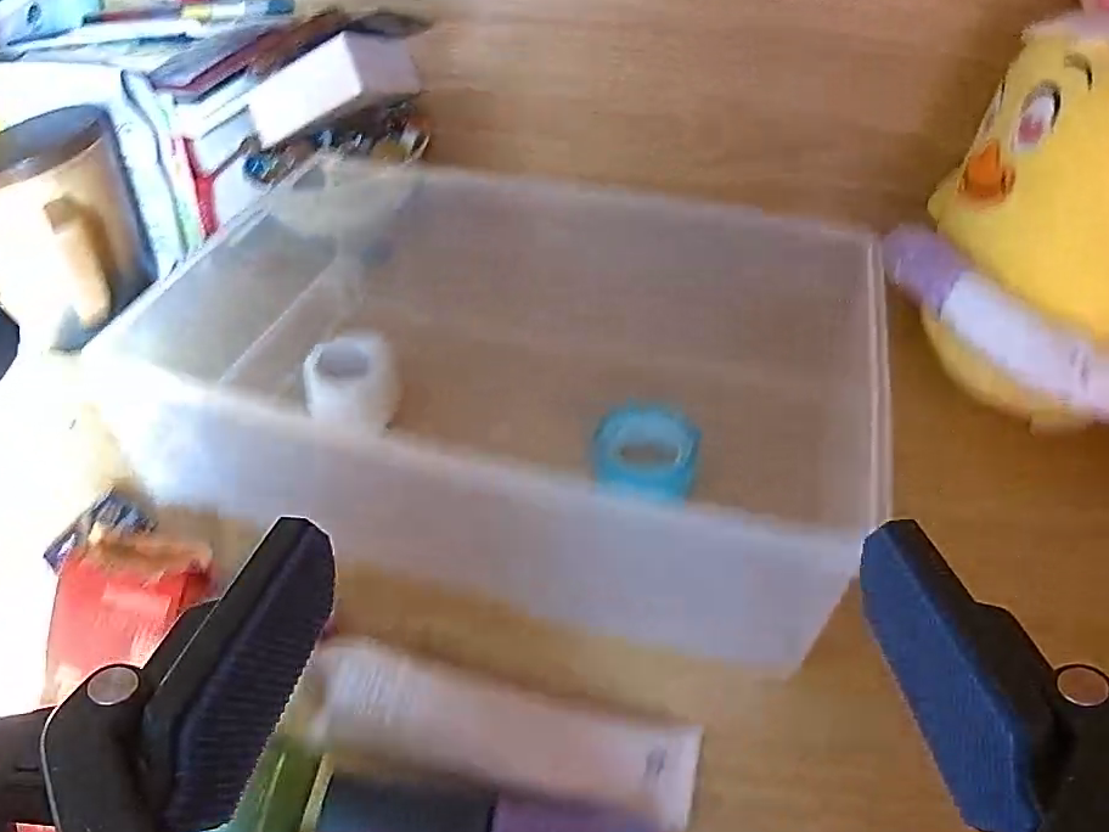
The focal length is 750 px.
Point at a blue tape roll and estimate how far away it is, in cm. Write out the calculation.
Pixel: (643, 447)
Edges: (594, 438), (697, 459)
Size in pixels = sqrt((697 - 594)^2 + (459 - 438)^2) = 105 px
Real size ≈ 3.8 cm
Distance from the camera = focal length * real size / size in pixels = 750 * 3.8 / 105 = 27.1 cm
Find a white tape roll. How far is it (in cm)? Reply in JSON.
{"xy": [353, 369], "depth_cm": 29.8}
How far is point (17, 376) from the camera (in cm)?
32.3
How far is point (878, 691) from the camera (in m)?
0.208
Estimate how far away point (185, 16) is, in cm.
35.8
